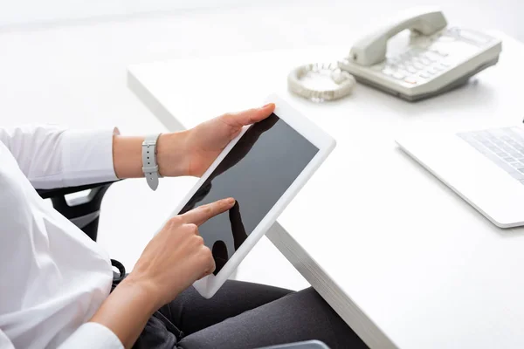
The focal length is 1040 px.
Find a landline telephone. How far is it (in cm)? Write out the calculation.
Pixel: (412, 62)
Edge pixels: (288, 83), (499, 43)
Size in the image = sqrt((499 - 288)**2 + (83 - 43)**2) = 215 px
Physical size ~ 30.6 cm
Depth = focal length * physical size / size in the image = 1040 * 30.6 / 215 = 148.0 cm
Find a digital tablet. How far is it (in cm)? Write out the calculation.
Pixel: (254, 184)
Edge pixels: (195, 287), (301, 116)
Size in the image = sqrt((301 - 195)**2 + (287 - 116)**2) = 201 px
Physical size ~ 22.7 cm
Depth = focal length * physical size / size in the image = 1040 * 22.7 / 201 = 117.5 cm
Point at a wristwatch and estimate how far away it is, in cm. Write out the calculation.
Pixel: (150, 160)
Edge pixels: (149, 135), (151, 188)
Size in the image = sqrt((151 - 149)**2 + (188 - 135)**2) = 53 px
Physical size ~ 6.8 cm
Depth = focal length * physical size / size in the image = 1040 * 6.8 / 53 = 133.4 cm
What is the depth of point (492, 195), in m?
1.209
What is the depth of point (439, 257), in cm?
112.8
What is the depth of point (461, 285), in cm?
109.2
